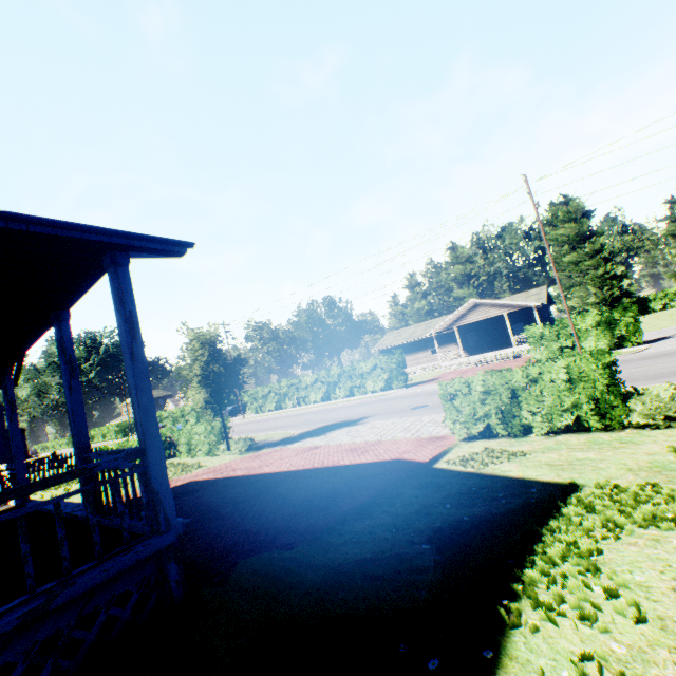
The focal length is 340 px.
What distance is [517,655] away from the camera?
225cm

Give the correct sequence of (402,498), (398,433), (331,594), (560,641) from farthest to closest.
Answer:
(398,433) → (402,498) → (331,594) → (560,641)

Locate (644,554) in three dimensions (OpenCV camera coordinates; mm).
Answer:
(2653, 1867, 2922)

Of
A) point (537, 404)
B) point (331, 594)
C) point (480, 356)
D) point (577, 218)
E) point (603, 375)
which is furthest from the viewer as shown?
point (577, 218)

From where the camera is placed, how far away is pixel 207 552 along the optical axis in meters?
5.10

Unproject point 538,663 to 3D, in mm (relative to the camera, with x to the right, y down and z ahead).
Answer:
(1280, 2084, 2162)

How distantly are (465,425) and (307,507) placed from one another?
5.42 m

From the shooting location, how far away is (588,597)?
2498 millimetres

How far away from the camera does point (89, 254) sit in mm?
4102

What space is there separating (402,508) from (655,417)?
20.2 ft

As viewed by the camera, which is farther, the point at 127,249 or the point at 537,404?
the point at 537,404

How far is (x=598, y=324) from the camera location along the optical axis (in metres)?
21.6

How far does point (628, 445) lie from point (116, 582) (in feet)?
28.5

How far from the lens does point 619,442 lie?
23.0 ft

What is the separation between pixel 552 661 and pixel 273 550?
3.55 m

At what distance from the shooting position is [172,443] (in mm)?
21688

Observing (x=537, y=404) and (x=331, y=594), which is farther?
(x=537, y=404)

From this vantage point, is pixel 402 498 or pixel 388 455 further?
pixel 388 455

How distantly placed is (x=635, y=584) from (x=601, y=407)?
6496mm

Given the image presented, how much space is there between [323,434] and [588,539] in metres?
13.7

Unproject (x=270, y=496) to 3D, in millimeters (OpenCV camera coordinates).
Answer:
(-1512, 3582, 7617)

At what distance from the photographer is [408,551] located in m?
4.03

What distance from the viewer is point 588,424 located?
8.23 m
